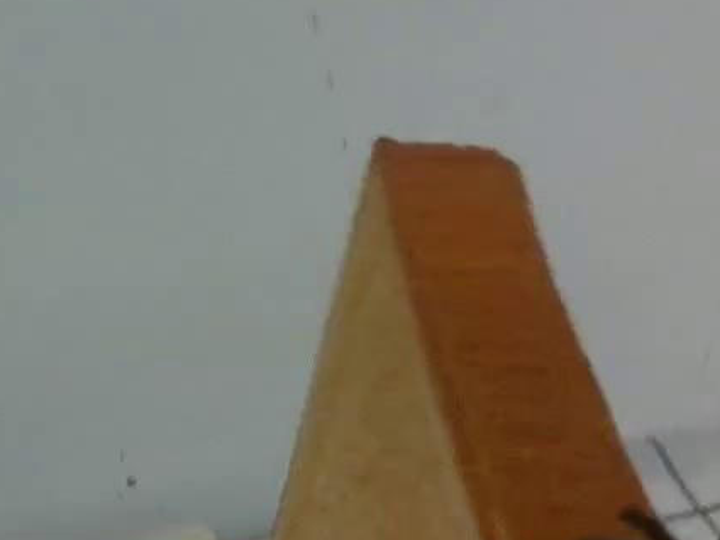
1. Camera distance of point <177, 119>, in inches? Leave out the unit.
15.2
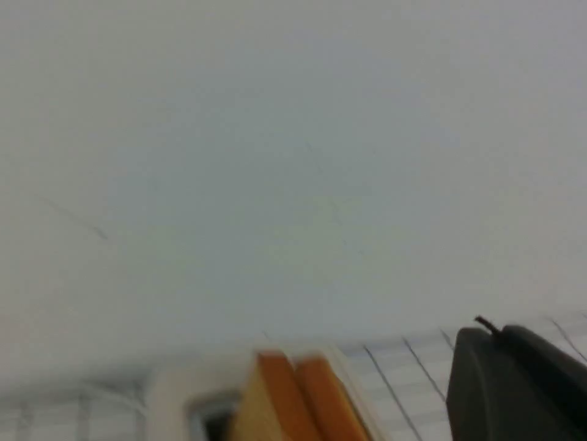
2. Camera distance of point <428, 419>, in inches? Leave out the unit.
19.7
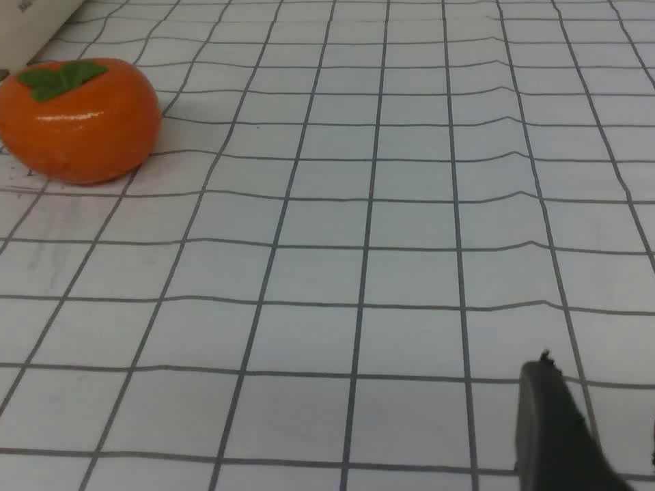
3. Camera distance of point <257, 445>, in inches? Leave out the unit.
9.6
